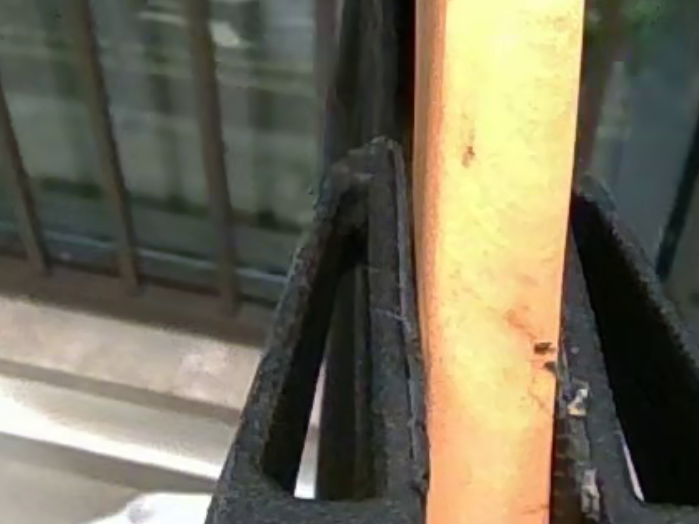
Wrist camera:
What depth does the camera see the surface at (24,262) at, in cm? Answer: 141.4 cm
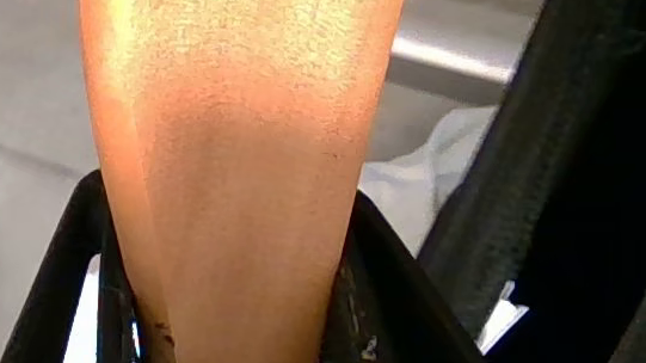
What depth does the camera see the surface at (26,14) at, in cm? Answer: 106.5 cm
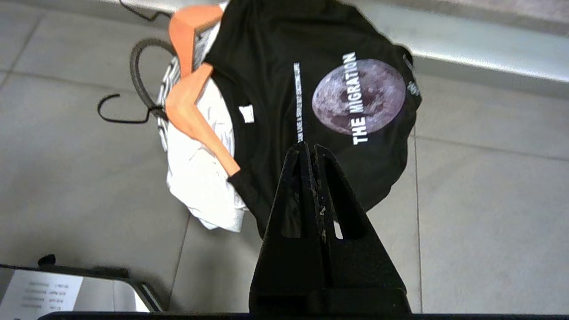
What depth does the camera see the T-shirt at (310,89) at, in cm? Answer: 46.3 cm
